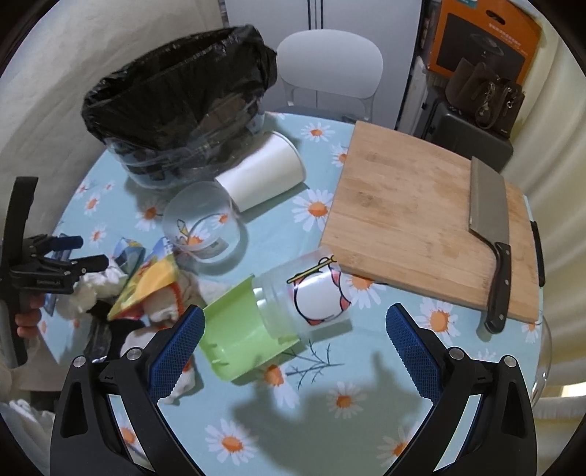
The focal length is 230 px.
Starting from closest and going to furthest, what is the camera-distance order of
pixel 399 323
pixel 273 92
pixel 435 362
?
pixel 435 362
pixel 399 323
pixel 273 92

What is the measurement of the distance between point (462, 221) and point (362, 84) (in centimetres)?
67.4

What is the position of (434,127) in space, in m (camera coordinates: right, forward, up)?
(0.530, 0.638, 0.433)

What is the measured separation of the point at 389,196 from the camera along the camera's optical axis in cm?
25.3

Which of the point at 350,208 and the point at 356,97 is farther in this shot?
the point at 356,97

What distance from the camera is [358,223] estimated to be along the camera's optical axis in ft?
0.787

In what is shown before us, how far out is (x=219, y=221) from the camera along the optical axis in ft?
0.893

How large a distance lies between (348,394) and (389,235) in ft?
0.568

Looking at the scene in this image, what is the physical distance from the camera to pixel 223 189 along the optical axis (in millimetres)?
235

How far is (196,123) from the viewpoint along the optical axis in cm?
18.8

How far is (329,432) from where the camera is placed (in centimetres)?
16.3

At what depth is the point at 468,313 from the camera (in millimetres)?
200

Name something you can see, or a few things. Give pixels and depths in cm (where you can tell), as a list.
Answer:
- wooden cutting board [421,216]: 23.9 cm
- white paper cup [264,171]: 23.8 cm
- white chair [329,66]: 62.3 cm
- cleaver [491,234]
- black bag [175,117]: 17.0 cm
- green-lidded clear cup [278,311]

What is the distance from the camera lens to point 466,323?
0.195 metres

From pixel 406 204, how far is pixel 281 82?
126.1cm

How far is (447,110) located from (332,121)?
56.8 cm

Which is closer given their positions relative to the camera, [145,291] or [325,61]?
[145,291]

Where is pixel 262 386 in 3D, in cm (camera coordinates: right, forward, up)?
(-3.0, 18.9, -14.1)
